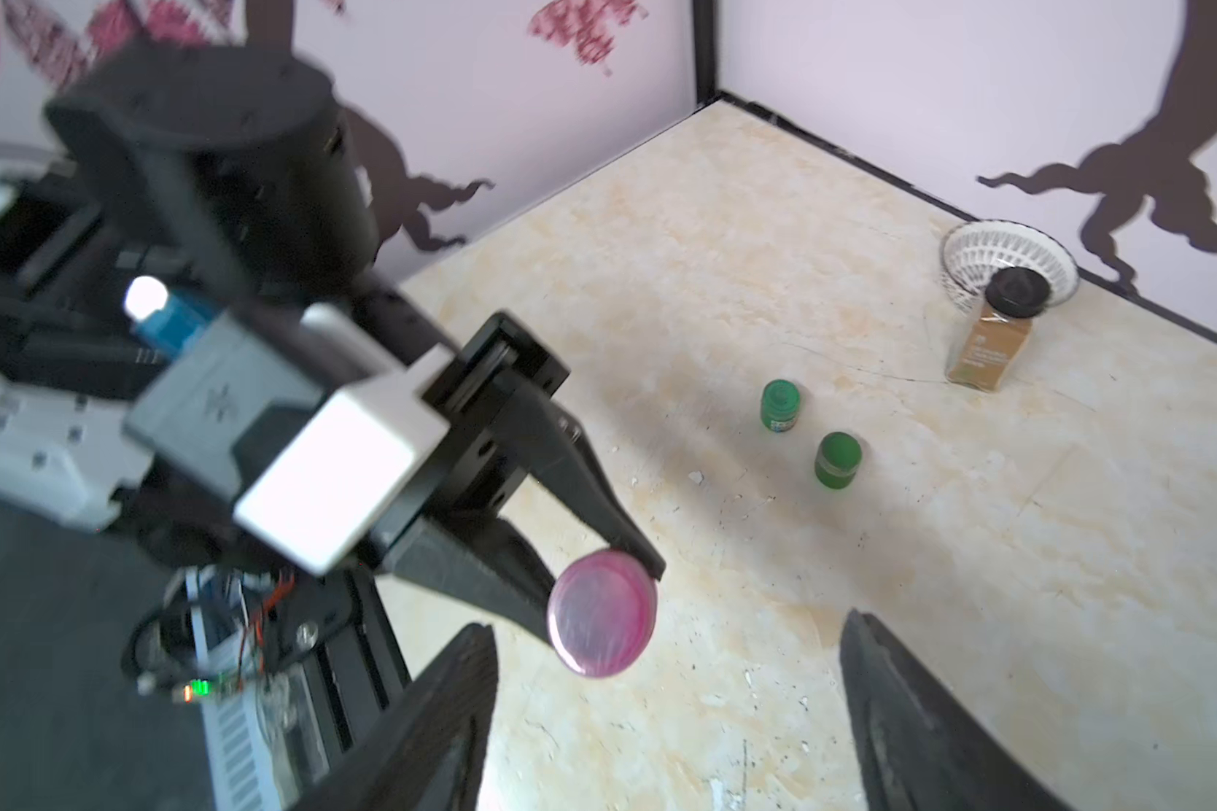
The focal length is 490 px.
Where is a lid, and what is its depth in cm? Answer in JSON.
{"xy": [600, 605], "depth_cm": 15.1}
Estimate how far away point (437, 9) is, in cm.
56.1
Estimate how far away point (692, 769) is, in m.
0.320
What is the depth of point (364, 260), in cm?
19.5
